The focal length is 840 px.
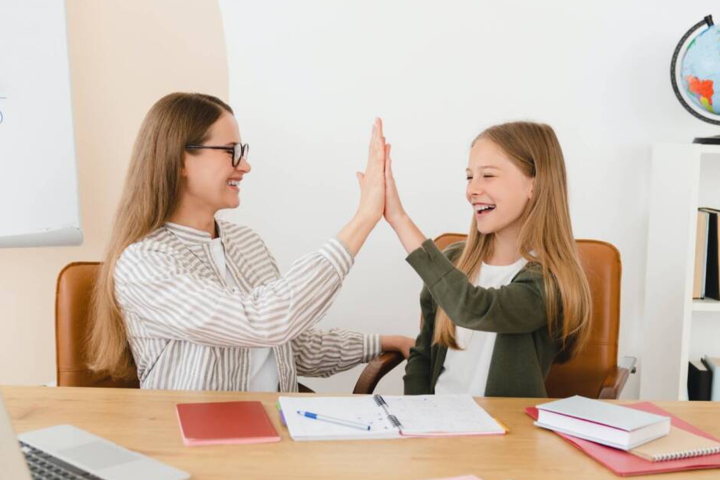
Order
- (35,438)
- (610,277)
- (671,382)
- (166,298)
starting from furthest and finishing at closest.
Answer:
(671,382) → (610,277) → (166,298) → (35,438)

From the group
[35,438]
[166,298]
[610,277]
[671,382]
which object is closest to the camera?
[35,438]

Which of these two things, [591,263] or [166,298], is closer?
[166,298]

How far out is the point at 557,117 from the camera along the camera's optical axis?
2931 mm

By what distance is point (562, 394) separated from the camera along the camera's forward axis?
2365 mm

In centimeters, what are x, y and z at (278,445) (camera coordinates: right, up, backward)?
(-14, -34, -141)

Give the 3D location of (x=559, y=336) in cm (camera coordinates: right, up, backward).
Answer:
(49, -24, -206)

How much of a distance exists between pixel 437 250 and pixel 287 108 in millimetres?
1241

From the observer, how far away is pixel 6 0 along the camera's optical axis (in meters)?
2.63

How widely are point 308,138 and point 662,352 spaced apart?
1.41m

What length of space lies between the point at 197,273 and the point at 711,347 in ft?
6.42

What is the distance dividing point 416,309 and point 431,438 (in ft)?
5.08

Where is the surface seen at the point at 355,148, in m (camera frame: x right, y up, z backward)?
(-0.01, 0.32, -2.95)

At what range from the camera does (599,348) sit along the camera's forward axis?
2296 mm

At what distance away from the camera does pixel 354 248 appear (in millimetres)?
1892

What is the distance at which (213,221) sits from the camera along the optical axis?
86.7 inches

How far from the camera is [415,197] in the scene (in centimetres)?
296

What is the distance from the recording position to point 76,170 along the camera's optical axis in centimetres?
276

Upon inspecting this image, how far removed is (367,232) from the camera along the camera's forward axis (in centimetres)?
191

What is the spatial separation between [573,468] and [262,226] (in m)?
1.81

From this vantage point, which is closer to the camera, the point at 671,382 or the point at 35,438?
the point at 35,438

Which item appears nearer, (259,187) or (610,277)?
(610,277)

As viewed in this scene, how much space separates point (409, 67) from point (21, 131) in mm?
1293
